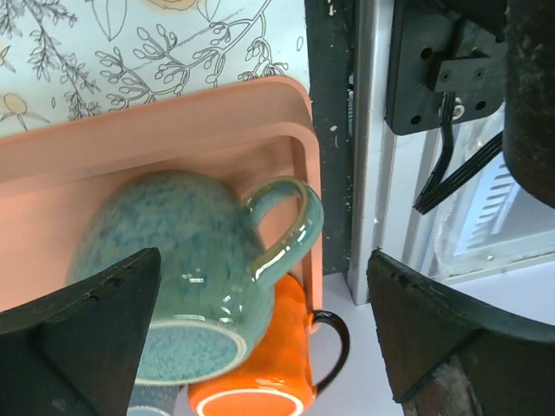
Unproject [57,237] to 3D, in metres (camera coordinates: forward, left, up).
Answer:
(0.225, 0.136, -0.019)

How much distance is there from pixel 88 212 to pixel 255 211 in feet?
0.337

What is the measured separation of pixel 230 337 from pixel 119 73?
0.137 meters

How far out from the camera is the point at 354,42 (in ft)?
0.676

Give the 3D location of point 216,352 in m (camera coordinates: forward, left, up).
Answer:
(0.171, 0.028, -0.067)

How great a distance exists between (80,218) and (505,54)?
0.218m

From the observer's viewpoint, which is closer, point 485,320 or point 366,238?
point 485,320

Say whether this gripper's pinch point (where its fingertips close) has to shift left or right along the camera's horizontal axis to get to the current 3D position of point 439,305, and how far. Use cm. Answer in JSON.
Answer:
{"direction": "right", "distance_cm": 4.5}

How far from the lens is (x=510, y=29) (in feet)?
0.292

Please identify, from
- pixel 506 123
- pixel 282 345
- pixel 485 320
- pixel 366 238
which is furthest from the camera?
pixel 366 238

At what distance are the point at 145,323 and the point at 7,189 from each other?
0.103 m

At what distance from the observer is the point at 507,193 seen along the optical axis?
30.1cm

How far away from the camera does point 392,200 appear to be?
0.283 m

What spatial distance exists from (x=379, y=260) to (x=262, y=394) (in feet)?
0.432

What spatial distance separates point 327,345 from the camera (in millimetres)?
374

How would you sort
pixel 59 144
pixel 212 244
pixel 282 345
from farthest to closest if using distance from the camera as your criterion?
1. pixel 282 345
2. pixel 59 144
3. pixel 212 244

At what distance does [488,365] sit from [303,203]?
4.35 inches

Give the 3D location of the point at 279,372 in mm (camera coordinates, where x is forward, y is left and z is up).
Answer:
(219, -1, -97)

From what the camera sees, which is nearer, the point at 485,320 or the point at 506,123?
the point at 485,320

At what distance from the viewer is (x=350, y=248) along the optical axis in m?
0.337

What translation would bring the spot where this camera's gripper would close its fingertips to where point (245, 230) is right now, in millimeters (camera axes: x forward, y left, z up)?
(26, 9, 10)

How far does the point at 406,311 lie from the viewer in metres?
0.108

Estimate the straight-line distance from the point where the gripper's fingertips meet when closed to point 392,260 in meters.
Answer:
0.050

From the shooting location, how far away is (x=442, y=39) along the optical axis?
0.198m

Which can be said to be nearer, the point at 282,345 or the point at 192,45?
the point at 192,45

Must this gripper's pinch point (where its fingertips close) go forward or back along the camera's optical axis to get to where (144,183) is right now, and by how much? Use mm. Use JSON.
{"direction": "forward", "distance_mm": 36}

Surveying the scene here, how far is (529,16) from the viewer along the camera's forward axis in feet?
0.266
